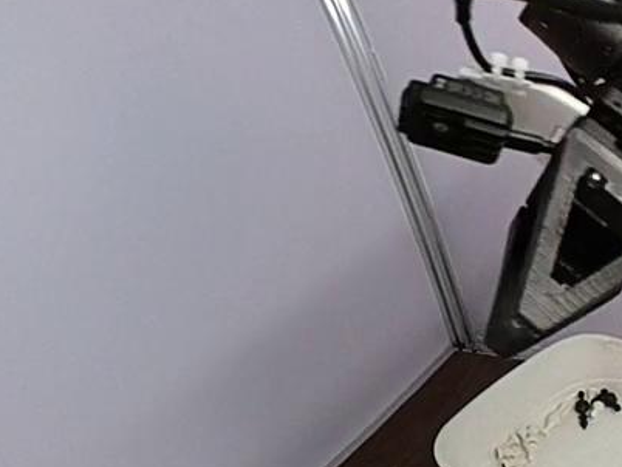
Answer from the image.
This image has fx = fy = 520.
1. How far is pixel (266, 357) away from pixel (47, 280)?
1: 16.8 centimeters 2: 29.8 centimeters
2: 29.8 centimeters
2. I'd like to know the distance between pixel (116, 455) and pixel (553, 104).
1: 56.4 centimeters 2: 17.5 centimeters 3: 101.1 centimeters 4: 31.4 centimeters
1: 56.4 centimeters
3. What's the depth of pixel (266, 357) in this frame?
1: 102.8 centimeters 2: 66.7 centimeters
2: 66.7 centimeters
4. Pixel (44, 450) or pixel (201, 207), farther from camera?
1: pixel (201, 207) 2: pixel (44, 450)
1: pixel (201, 207)
